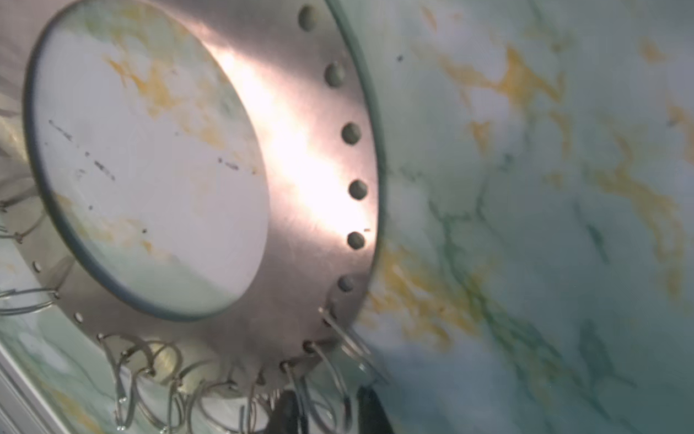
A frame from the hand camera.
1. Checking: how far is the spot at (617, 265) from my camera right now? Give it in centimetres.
7.4 centimetres
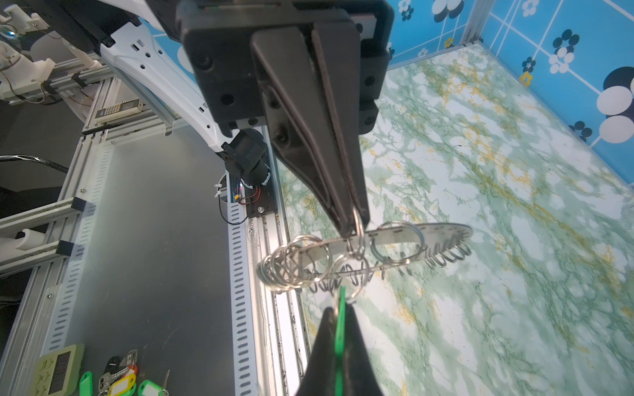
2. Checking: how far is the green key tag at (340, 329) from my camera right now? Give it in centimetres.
7.7 centimetres
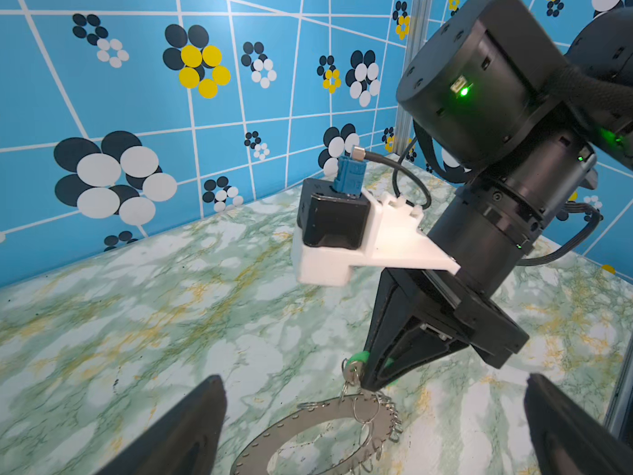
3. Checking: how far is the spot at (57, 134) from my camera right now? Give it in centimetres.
49.6 centimetres
